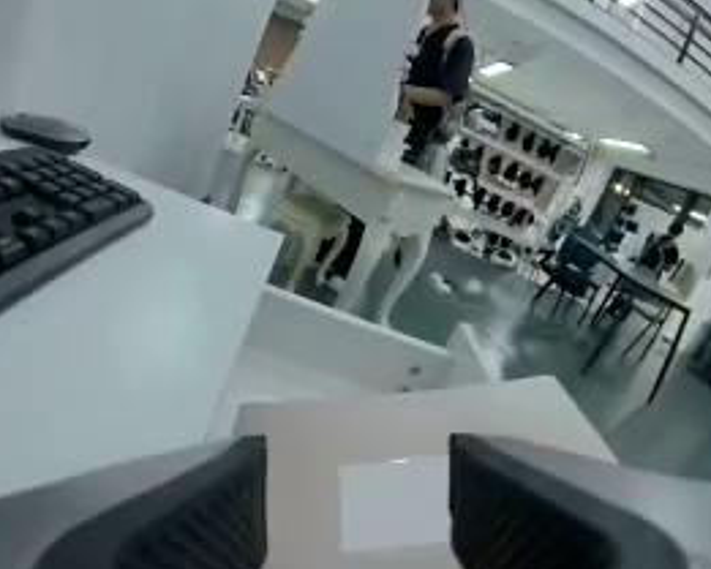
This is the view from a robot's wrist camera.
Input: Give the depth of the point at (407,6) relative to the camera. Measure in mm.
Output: 1225mm
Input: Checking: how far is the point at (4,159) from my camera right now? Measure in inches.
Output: 10.2in
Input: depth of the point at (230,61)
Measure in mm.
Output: 1646mm
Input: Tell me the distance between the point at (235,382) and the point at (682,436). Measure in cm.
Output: 335.5cm
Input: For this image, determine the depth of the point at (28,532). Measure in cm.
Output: 4.9cm
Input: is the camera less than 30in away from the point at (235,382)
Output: yes
